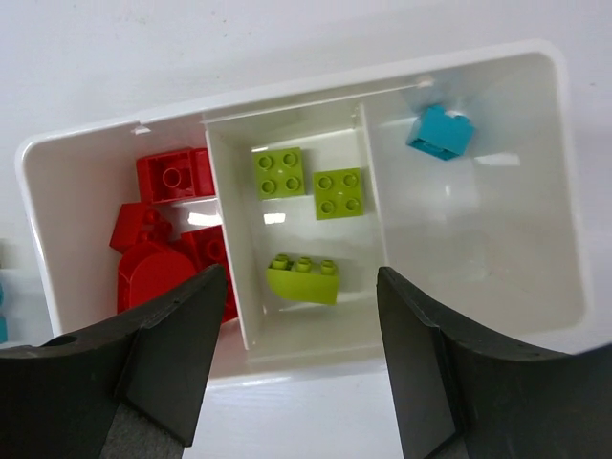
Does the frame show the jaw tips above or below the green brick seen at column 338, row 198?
below

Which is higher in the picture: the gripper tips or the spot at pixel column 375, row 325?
the gripper tips

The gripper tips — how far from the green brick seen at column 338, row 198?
~10.5 cm

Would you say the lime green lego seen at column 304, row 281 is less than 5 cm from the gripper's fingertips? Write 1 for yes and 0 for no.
0

